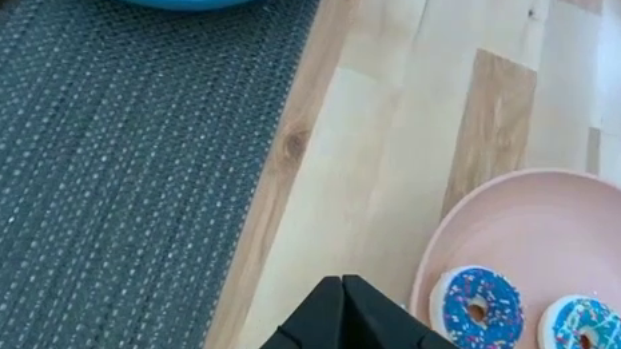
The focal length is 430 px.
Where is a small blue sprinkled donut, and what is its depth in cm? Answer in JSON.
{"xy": [476, 302], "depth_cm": 22.1}
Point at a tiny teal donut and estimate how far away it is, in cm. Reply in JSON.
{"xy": [585, 338], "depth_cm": 22.7}
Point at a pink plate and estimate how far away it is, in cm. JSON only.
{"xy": [546, 225], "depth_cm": 25.6}
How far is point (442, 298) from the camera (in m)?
0.218
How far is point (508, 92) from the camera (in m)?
0.288
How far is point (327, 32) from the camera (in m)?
0.275
